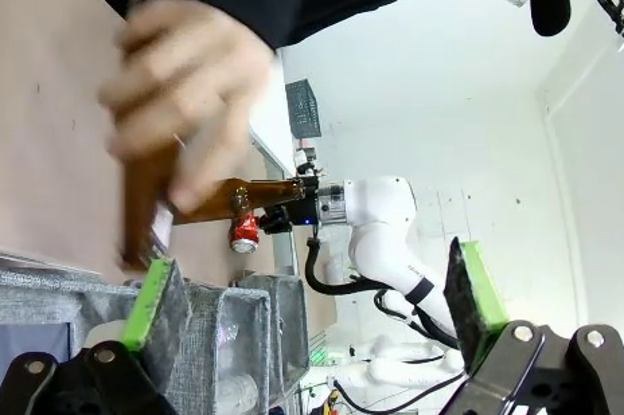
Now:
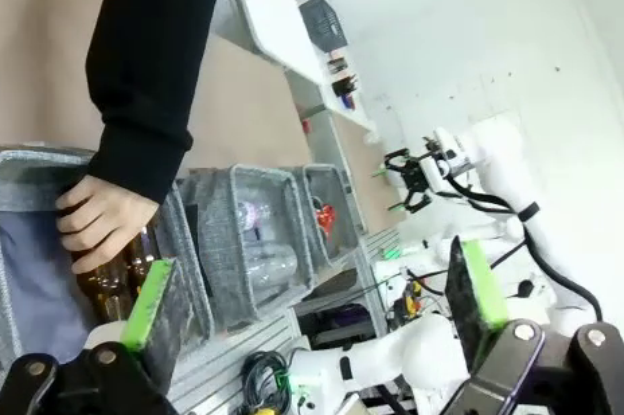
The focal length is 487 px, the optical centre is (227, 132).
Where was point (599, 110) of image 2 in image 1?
[550, 250]
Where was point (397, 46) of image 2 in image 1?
[362, 145]
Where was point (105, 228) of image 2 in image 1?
hidden
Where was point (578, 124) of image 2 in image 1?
[527, 259]
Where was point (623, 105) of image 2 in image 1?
[575, 249]
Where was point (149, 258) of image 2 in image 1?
hidden
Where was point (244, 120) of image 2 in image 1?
hidden
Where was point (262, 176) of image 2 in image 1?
[240, 296]
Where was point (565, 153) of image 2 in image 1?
[507, 286]
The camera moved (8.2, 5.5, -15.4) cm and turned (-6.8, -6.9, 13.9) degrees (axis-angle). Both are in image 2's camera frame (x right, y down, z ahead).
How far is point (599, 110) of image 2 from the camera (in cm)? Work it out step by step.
In image 1: (550, 250)
Lens distortion: too large to triangulate
Depth by eye ≈ 282.6 cm
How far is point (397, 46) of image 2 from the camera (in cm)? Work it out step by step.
In image 1: (362, 145)
Lens distortion: too large to triangulate
Depth by eye ≈ 378.3 cm
